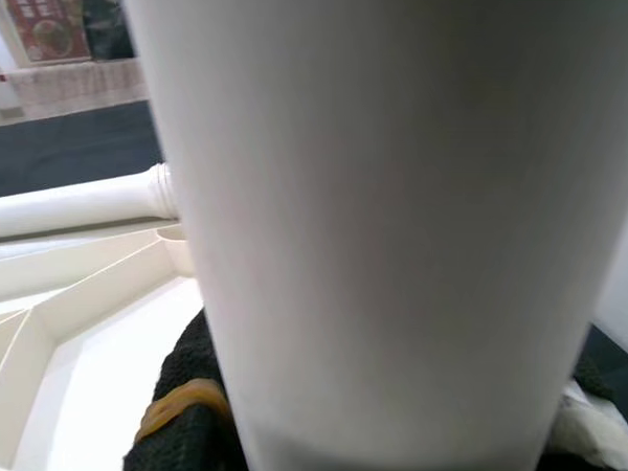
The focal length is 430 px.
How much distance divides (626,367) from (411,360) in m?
0.25

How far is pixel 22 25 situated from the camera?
39.23 inches

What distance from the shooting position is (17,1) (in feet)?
3.17

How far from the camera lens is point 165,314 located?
289 mm

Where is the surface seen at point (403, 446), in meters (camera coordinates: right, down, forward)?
(0.013, 0.031, 0.063)

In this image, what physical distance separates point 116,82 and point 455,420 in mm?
1202

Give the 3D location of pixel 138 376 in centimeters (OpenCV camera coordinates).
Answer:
(-10.1, 8.1, 24.7)

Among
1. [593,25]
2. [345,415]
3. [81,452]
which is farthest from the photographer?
[81,452]

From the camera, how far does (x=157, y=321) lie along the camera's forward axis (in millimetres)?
284

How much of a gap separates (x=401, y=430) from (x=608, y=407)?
0.119 ft

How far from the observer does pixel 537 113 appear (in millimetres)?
41

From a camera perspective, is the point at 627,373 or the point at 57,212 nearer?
the point at 627,373

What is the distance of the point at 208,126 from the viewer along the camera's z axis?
4.7 centimetres

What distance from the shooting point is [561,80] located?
1.57 inches

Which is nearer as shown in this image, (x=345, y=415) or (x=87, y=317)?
(x=345, y=415)

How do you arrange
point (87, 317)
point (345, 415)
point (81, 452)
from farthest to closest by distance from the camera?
point (87, 317), point (81, 452), point (345, 415)

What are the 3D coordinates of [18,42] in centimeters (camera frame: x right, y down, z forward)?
(-70.6, -46.1, 101.8)

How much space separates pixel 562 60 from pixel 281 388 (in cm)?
5.2

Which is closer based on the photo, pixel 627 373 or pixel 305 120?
pixel 305 120

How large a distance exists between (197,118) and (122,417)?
22.6 centimetres

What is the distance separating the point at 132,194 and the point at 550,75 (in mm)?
353

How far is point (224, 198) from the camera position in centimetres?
5.0

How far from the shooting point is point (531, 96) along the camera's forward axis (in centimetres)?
4.0
